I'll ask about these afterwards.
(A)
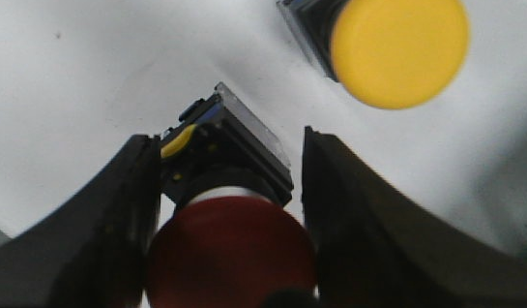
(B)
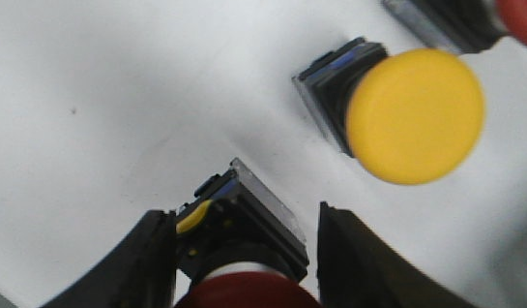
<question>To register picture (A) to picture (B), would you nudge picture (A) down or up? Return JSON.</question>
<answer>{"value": "down"}</answer>
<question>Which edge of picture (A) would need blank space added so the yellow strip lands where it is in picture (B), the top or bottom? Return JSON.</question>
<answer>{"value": "top"}</answer>
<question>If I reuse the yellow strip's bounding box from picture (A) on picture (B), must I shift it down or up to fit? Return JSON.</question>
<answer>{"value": "down"}</answer>
